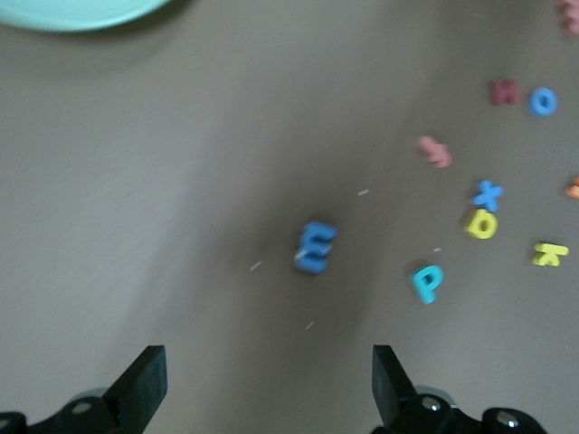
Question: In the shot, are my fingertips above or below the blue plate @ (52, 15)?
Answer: Below.

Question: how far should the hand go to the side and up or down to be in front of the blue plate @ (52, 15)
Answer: 145 millimetres left and 189 millimetres up.

